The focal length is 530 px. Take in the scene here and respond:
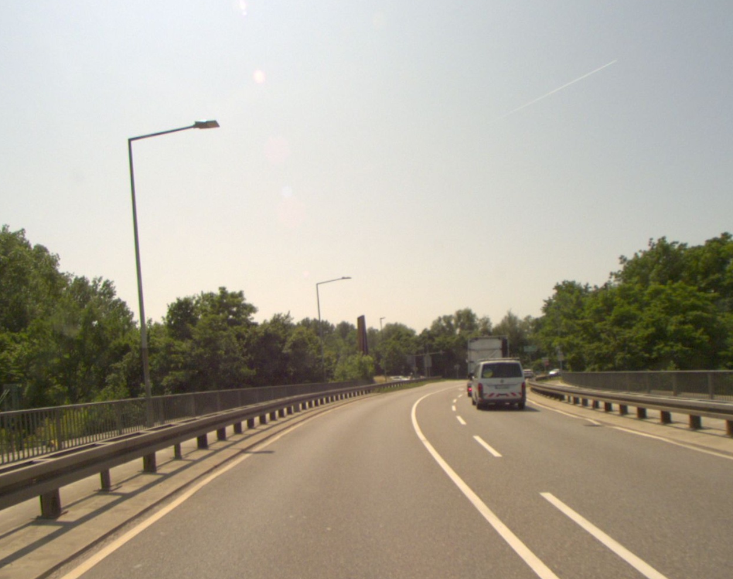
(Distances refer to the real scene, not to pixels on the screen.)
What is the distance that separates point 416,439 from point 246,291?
31.9 m

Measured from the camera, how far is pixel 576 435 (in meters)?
13.0

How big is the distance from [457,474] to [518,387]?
39.2 feet

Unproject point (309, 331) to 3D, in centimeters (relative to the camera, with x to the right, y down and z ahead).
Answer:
(-457, 334, 4078)

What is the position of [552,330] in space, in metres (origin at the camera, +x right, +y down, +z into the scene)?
(21.82, 5.21, 65.01)

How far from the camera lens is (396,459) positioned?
32.0 ft

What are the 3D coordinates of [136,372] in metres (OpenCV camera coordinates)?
(-18.71, 6.64, 41.41)

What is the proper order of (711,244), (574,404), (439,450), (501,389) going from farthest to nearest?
(711,244) > (574,404) > (501,389) > (439,450)

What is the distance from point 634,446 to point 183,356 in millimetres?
30107

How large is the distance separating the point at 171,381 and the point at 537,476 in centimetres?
3161

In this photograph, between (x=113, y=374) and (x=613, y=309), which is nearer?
(x=113, y=374)

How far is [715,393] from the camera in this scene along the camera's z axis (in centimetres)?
1595

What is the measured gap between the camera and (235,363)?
35817 mm

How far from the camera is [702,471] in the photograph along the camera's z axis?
27.3ft

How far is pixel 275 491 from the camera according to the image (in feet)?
23.8

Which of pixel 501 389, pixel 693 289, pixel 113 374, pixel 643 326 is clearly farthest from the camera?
pixel 693 289

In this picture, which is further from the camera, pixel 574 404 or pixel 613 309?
pixel 613 309

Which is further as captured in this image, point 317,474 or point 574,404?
point 574,404

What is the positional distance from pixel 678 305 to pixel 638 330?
7921 millimetres

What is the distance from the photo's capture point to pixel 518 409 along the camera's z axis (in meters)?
21.4

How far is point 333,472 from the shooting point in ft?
28.1

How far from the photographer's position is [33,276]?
65.4 metres

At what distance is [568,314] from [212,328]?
40725 millimetres
